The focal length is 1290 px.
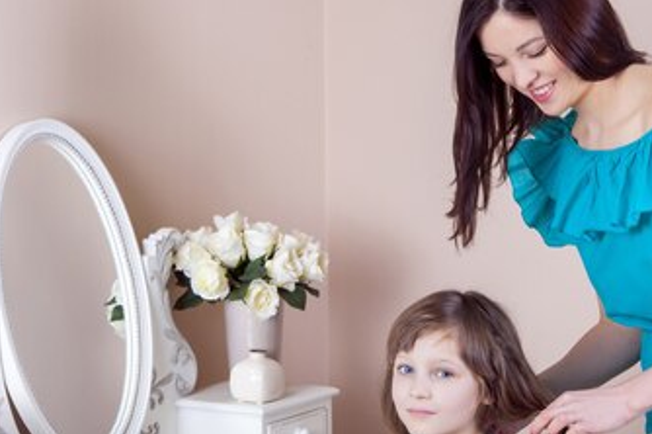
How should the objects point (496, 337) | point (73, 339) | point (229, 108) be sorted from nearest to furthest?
point (496, 337) → point (73, 339) → point (229, 108)

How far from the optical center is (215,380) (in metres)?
2.72

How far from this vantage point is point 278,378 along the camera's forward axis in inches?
92.5

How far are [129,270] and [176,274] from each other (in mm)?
144

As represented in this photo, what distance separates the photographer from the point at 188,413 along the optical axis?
2.34 meters

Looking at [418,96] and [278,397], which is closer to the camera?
[278,397]

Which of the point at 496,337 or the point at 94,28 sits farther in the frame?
the point at 94,28

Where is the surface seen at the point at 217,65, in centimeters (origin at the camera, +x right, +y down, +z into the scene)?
(-23, -32, 273)

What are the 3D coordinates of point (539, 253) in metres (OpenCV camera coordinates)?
(0.47, 0.08, 2.84)

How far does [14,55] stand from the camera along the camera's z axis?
2.18m

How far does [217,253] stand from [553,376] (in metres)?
0.64

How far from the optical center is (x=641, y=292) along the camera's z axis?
6.05 feet

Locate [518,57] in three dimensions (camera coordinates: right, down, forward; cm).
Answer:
(27, -23, 186)

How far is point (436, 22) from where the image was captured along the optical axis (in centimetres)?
299

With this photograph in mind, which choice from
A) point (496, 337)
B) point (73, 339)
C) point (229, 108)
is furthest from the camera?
point (229, 108)

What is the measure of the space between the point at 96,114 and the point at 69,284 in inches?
14.0

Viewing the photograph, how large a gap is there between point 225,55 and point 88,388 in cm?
87

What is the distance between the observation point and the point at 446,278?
299cm

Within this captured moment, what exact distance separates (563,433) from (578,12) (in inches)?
23.7

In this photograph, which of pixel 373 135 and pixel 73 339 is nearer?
pixel 73 339

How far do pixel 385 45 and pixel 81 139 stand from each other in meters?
1.03

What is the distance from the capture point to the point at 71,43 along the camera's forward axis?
7.58 ft

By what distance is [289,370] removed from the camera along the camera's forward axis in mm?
3000
